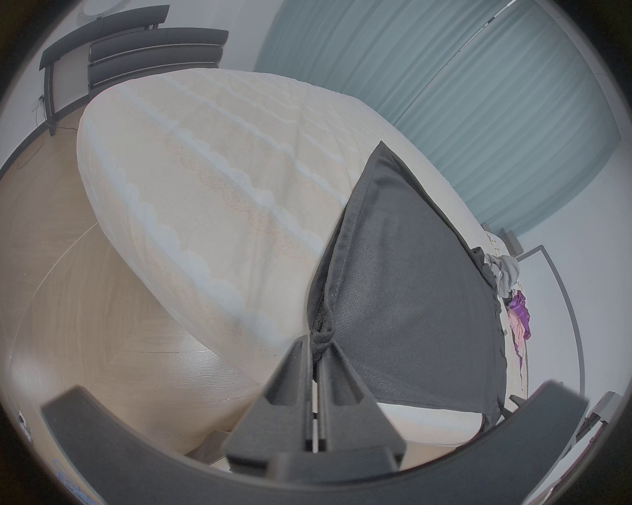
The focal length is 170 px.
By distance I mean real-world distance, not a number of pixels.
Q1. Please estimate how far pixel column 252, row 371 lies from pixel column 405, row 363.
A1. 0.128 metres.

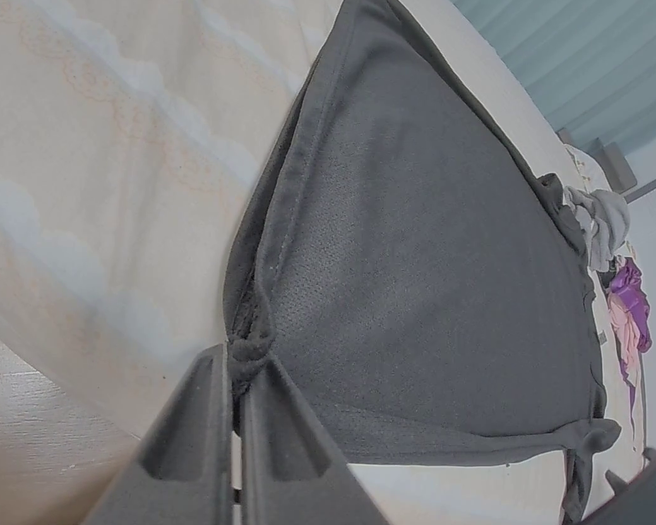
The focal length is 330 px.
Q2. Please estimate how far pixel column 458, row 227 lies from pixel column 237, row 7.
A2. 0.218 metres.

